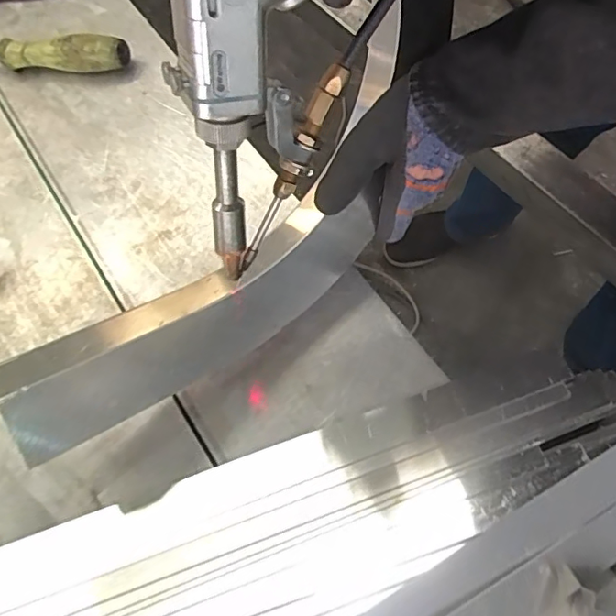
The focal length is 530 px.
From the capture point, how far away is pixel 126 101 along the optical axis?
488 millimetres

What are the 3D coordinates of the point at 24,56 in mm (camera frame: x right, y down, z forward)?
(-251, -234, 497)

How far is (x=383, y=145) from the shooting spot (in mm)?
327

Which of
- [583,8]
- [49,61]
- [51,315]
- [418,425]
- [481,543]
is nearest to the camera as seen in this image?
[583,8]

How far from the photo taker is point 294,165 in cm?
29.6

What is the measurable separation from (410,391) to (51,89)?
0.419 m

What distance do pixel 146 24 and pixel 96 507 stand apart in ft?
1.374

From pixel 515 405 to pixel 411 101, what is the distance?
216mm

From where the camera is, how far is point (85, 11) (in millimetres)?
536

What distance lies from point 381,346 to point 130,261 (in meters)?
0.203

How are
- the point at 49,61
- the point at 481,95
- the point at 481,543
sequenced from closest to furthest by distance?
the point at 481,95, the point at 481,543, the point at 49,61

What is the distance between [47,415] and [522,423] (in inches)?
10.97

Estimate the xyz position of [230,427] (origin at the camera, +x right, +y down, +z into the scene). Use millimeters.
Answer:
(-44, 72, 386)

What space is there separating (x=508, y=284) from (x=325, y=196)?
2.732 ft

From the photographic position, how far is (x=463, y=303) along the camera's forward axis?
1060 mm

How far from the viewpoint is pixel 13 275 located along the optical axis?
44.5 centimetres

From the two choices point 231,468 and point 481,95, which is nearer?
point 481,95

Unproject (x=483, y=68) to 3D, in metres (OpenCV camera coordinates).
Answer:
(0.105, -0.142, 0.278)

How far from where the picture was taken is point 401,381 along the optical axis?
37.8cm

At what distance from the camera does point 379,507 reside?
0.353 metres

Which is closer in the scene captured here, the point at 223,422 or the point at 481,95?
the point at 481,95

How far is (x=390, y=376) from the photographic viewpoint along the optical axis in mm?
381
